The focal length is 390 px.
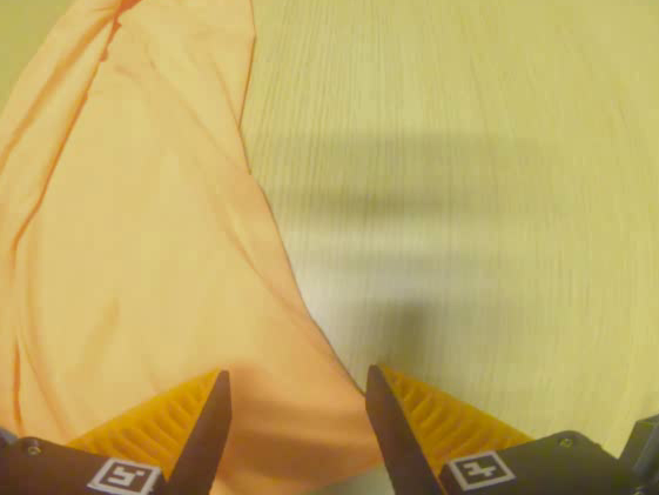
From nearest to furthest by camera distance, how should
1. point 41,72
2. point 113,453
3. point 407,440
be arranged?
point 113,453 < point 407,440 < point 41,72

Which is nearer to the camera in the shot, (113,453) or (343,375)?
(113,453)

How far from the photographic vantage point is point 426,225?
16.1cm

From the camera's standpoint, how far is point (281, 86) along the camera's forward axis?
0.608 feet

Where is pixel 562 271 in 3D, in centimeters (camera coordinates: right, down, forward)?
(10.8, 1.5, 15.1)

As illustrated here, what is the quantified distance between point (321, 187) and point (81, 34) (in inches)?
8.82

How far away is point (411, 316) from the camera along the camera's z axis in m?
0.153

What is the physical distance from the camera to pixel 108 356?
5.79 inches

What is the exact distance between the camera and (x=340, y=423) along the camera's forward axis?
141mm

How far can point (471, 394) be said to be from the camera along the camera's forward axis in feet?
0.469

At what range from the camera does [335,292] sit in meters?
0.157

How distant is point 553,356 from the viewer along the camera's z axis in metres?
0.143

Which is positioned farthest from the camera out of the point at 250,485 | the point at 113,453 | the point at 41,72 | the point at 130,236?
the point at 41,72

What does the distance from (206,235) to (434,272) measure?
0.330ft

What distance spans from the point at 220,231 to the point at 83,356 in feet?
0.323

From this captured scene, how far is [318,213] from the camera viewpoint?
6.52 inches

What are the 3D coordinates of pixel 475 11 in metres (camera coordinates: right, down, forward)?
(0.105, -0.177, 0.195)

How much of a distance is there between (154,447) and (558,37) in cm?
32.3

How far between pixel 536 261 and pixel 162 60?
0.240m

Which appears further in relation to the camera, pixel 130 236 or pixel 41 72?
pixel 41 72

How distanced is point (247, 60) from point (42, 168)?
0.143m

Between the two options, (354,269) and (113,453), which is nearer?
(113,453)

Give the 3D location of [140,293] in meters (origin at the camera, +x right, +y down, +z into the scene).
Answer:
(-0.085, 0.025, 0.155)
